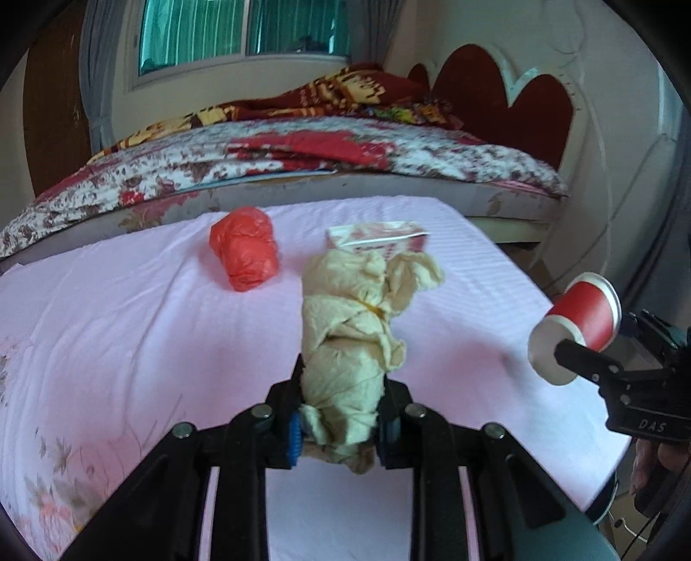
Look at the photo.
- Is it the case that the point at <282, 96> lies farther from the camera than the point at <128, 304>?
= yes
- Taking 20 inches as the threshold, is the point at <532, 314> beyond it from the camera?
= no
- In this photo, does the point at <283, 309> lie less than 4 inches from the point the shot was taken from?
= no
- Depth of the point at <206, 240> minus depth of the point at <353, 384>? [inches] No need to be exact.
= 10
- Find the real distance, not the image one, between the point at <193, 439> and the point at <353, 384>. [inches] No need to be exact.
= 2
- Distance, the point at <532, 314> to the point at <282, 96>? [inches] No need to be exact.
= 61
- Tell me the distance between the point at <128, 304> and the point at <283, 309>. [inches] No need to be exact.
= 8
